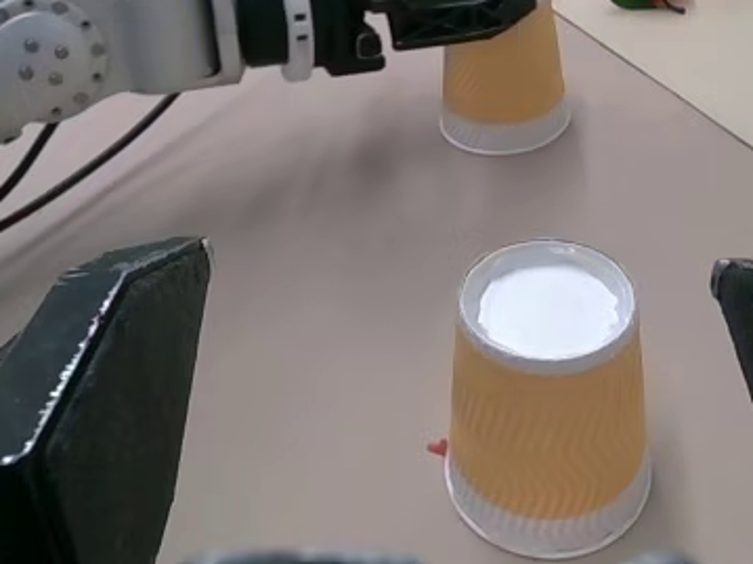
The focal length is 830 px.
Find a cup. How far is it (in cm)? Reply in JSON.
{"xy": [548, 468], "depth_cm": 24.5}
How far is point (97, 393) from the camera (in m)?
0.066
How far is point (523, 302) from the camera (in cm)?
24.4
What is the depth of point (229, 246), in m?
0.408
